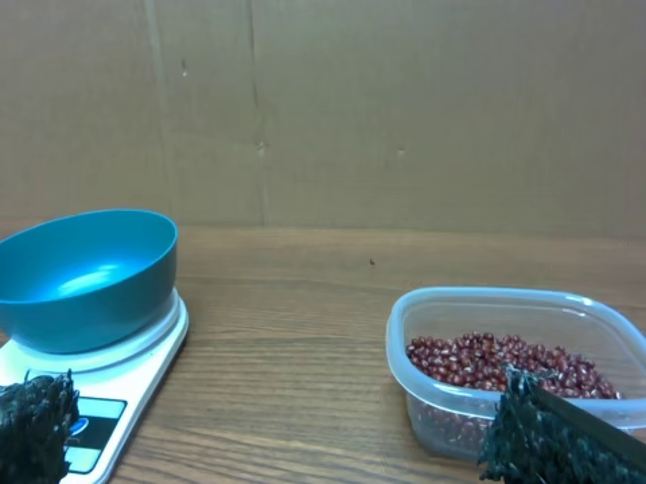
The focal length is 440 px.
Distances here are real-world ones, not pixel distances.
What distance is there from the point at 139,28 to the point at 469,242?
51.3 cm

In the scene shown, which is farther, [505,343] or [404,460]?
[505,343]

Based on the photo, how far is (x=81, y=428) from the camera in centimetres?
28.8

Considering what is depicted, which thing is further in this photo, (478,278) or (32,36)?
(32,36)

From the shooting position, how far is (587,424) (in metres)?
0.07

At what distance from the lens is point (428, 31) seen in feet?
1.69

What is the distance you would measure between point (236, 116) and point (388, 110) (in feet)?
0.66

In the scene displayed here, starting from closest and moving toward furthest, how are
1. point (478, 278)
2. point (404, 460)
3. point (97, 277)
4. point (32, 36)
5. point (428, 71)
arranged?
1. point (404, 460)
2. point (97, 277)
3. point (478, 278)
4. point (428, 71)
5. point (32, 36)

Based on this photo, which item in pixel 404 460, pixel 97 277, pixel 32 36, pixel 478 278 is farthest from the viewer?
pixel 32 36

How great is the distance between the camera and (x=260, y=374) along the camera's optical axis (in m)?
0.36

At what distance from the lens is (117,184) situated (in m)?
0.65

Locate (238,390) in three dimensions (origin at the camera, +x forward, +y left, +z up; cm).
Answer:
(34.6, 6.8, -11.9)

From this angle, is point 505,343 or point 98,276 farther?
point 98,276

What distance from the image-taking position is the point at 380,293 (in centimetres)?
47.3

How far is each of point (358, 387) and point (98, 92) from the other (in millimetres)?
535

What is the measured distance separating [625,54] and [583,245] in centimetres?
22.0

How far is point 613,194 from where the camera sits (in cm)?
56.6

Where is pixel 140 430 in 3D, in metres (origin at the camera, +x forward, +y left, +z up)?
(0.310, 0.134, -0.138)

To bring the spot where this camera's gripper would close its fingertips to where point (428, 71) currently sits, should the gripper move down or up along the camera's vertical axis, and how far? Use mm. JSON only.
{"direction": "up", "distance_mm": 239}

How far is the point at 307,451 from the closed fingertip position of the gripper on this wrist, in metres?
0.23

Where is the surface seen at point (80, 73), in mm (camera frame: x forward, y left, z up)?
(584, 341, 237)

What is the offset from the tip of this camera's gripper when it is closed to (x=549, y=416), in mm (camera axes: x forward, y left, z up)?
(-12, -49, 3)

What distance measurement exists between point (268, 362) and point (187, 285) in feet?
0.55

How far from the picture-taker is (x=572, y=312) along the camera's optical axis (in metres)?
0.33

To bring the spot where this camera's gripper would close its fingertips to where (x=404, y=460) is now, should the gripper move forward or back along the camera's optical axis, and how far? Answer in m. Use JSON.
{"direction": "forward", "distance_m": 0.196}

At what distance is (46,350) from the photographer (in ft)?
1.03

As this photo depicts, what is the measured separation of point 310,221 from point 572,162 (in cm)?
34.0
